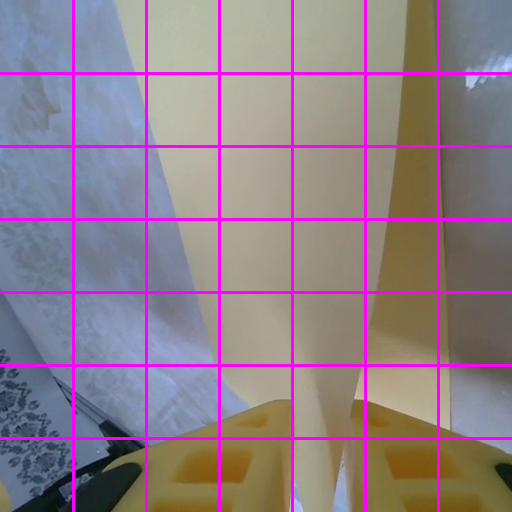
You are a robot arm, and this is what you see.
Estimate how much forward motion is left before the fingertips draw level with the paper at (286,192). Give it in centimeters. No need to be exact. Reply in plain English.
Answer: Close to 4 cm.
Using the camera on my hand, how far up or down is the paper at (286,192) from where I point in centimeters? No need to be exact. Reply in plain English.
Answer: 4 cm up in the wrist view.
